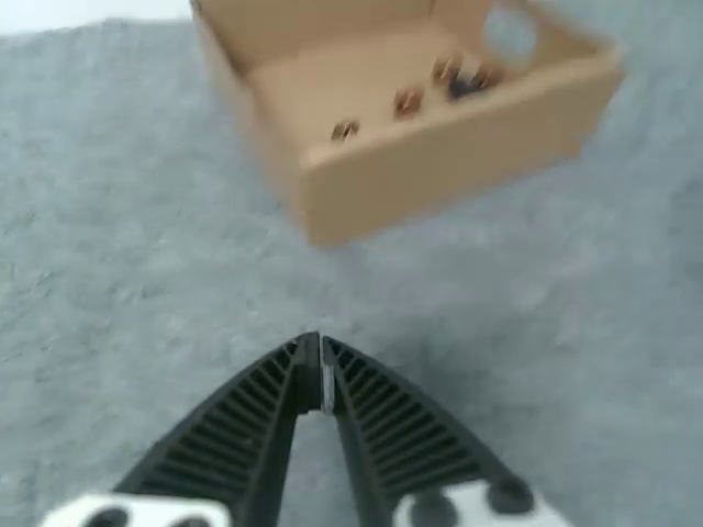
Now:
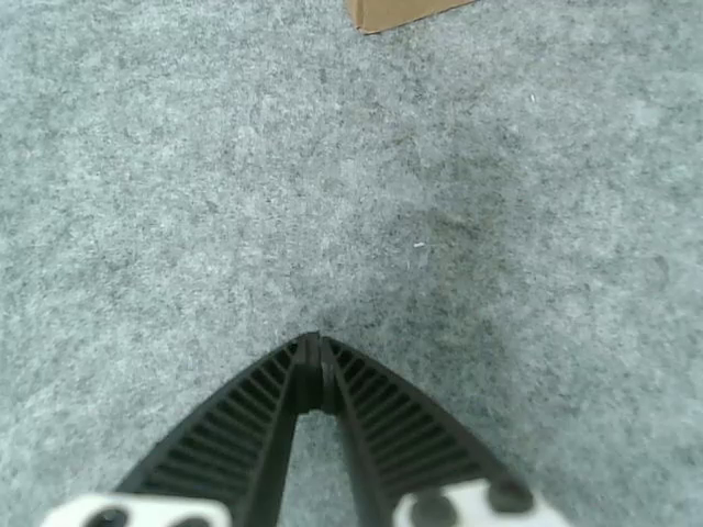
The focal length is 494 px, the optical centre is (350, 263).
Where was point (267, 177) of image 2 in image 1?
hidden
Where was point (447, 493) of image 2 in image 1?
on the gripper
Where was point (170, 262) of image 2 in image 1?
hidden
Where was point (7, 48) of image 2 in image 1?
[58, 292]
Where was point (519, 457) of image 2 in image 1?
out of view
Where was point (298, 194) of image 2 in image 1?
hidden
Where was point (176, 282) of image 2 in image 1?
hidden
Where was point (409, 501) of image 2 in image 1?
on the gripper
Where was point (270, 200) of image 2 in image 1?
hidden
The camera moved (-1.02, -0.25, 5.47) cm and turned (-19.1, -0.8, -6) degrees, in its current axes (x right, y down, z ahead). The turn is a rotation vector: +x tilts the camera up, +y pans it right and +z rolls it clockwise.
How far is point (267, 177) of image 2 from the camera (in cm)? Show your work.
In image 1: hidden, so can't triangulate
Estimated depth ~ 17.3 cm
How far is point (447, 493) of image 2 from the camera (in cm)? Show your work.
In image 1: it moves with the camera, so can't triangulate
Estimated depth ~ 7.1 cm
